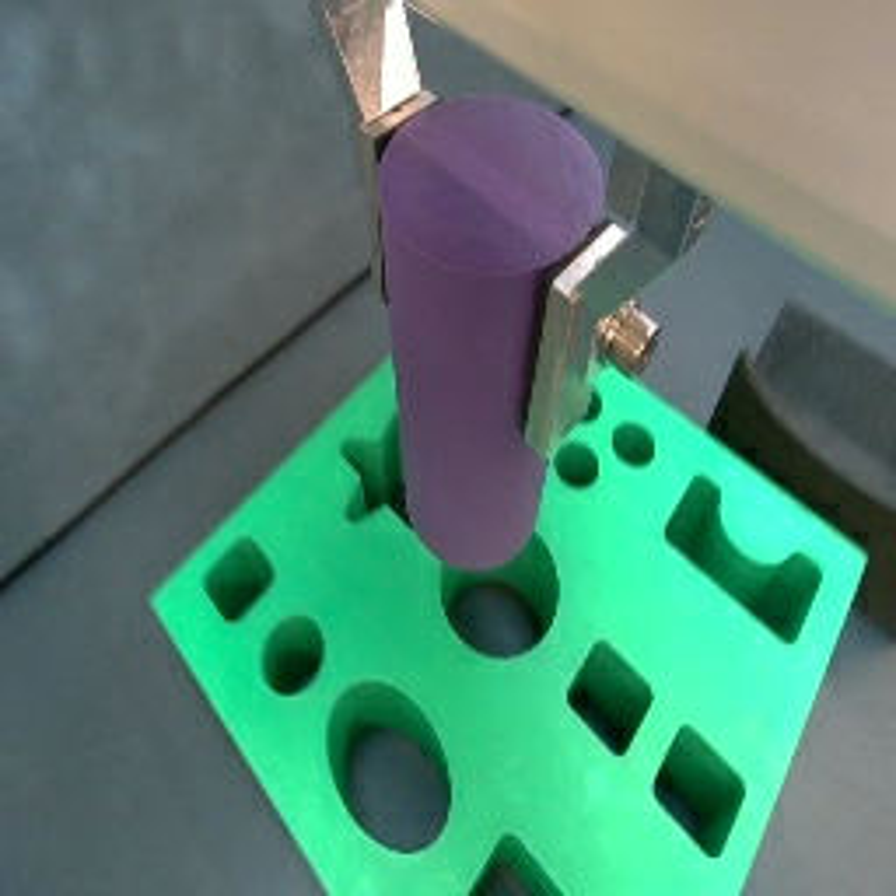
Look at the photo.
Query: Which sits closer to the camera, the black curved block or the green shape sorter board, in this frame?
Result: green shape sorter board
